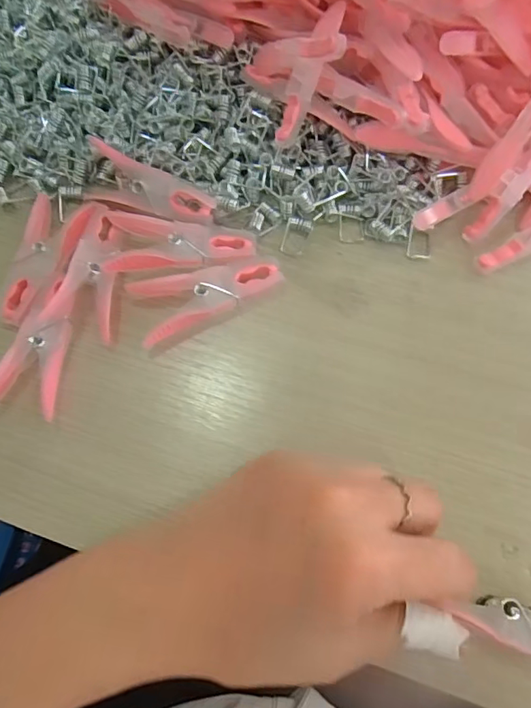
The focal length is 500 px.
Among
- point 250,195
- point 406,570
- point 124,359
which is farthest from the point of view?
point 250,195

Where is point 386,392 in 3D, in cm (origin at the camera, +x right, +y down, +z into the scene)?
(6.0, 1.9, 24.9)

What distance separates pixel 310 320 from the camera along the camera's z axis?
26.2cm

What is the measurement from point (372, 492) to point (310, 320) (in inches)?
4.17

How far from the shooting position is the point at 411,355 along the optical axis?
0.839 feet

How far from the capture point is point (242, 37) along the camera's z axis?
29.4 centimetres

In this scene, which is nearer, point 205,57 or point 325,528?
point 325,528

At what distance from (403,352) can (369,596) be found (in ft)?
0.428

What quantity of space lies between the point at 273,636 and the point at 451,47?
0.284m

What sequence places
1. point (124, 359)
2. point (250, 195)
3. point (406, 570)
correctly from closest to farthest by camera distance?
point (406, 570) → point (124, 359) → point (250, 195)

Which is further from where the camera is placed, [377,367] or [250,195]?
[250,195]

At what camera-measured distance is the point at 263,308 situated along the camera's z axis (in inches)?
10.51

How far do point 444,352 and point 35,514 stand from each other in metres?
0.209

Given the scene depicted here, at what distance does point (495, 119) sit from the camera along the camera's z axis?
27.7 cm

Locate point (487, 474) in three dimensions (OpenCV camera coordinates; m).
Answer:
(0.102, 0.056, 0.232)

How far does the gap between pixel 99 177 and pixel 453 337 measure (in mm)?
219

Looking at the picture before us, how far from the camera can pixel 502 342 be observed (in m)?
0.255

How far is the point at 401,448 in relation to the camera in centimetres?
23.8

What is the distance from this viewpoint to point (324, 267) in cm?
27.5

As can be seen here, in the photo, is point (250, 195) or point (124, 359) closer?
point (124, 359)

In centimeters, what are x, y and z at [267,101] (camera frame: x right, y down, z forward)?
(0.1, -14.2, 28.4)

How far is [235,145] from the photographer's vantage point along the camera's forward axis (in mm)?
278

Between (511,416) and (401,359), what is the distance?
0.058 metres
